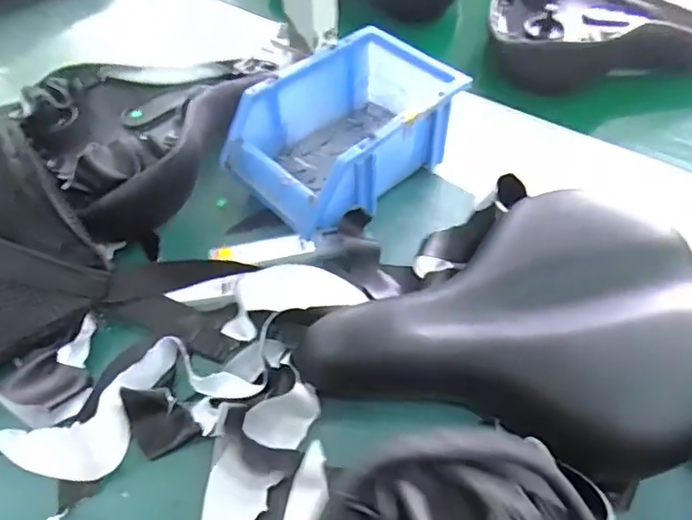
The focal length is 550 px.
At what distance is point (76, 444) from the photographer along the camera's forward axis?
1.064ft

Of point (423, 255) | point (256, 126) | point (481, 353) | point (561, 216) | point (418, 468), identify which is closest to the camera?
point (418, 468)

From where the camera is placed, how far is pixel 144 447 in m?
0.340

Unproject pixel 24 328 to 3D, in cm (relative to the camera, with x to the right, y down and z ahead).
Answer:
(-21.3, 4.5, 36.3)

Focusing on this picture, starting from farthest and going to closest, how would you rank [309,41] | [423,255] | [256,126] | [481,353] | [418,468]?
[309,41]
[256,126]
[423,255]
[481,353]
[418,468]

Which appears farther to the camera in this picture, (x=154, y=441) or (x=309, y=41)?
(x=309, y=41)

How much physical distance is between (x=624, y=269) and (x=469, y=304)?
95 mm

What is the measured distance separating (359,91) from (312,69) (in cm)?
7.1

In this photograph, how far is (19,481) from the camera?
33.1cm

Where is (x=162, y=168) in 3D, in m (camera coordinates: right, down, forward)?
(-0.135, -0.067, 0.403)

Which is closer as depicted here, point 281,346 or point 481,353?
point 481,353

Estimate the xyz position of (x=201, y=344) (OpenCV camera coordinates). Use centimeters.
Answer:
(-9.9, 5.8, 37.7)

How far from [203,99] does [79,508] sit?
31.0 cm

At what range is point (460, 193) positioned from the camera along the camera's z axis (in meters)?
0.476

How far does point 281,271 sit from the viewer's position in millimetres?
369

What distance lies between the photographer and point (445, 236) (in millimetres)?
420

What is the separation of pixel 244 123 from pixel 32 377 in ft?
0.794

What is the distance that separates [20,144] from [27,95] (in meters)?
0.091

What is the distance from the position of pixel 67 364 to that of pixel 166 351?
0.075 meters

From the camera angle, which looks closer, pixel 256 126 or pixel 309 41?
pixel 256 126

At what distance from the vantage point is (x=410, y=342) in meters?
0.327

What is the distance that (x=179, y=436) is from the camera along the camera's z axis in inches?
13.31

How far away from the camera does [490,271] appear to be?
344mm
